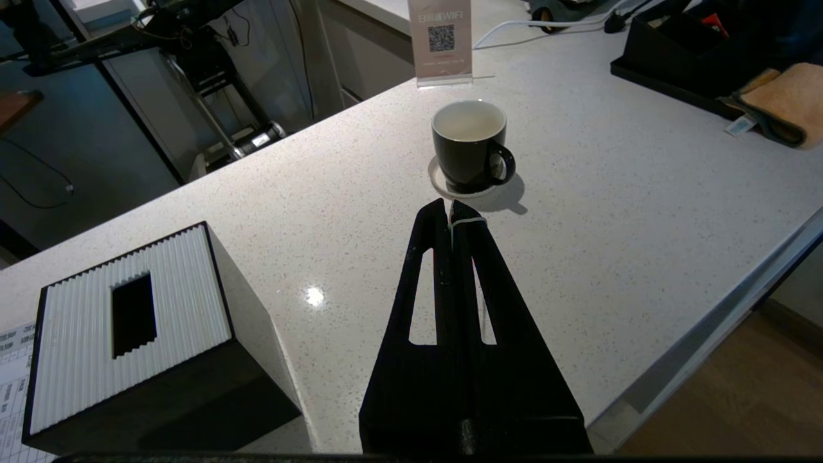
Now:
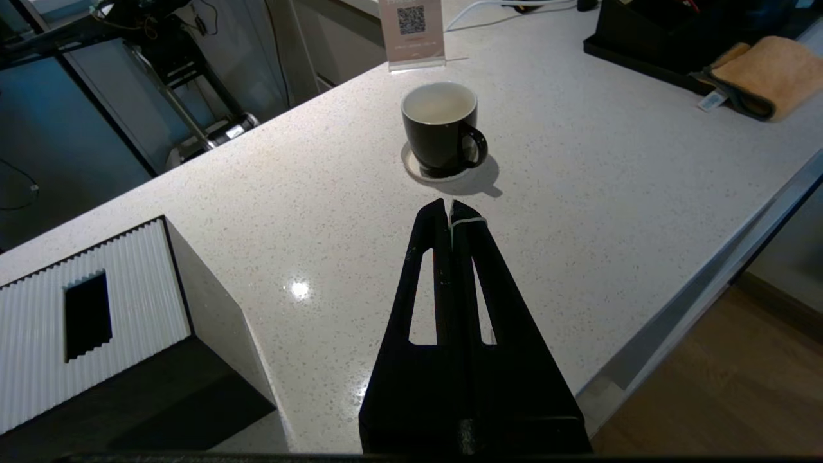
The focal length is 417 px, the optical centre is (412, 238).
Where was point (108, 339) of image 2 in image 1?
[153, 338]
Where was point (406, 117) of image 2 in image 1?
[436, 133]
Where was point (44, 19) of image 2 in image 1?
[86, 28]
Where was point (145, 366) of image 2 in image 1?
[187, 366]
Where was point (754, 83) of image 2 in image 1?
[784, 109]
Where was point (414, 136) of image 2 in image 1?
[442, 151]
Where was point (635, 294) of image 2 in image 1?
[660, 316]
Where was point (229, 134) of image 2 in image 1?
[254, 141]
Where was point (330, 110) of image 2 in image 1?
[358, 124]
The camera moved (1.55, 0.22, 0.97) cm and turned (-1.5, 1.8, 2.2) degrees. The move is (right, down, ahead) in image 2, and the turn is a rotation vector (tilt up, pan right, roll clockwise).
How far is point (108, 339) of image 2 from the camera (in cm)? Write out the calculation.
Match in image 1: (153, 338)
Lens distortion: small
Without the rotation = (153, 338) rotated by (1.5, -1.8, -2.2) degrees = (140, 339)
Disparity in x = 140 - 108 = 32 px
Pixels from centre = 140 - 412 = -272 px
Depth = (focal length * move right - pixels from centre * move ahead) / disparity = (417 * 1.55 - (-272) * 0.97) / 32 = (646.35 - (-263.84)) / 32 = 910.19 / 32 = 28.4 cm
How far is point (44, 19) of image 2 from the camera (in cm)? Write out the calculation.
Match in image 1: (86, 28)
Lens distortion: small
Without the rotation = (86, 28) rotated by (1.5, -1.8, -2.2) degrees = (51, 22)
Disparity in x = 51 - 44 = 7 px, too small to triangulate
Depth by eye ≈ 124.8 cm
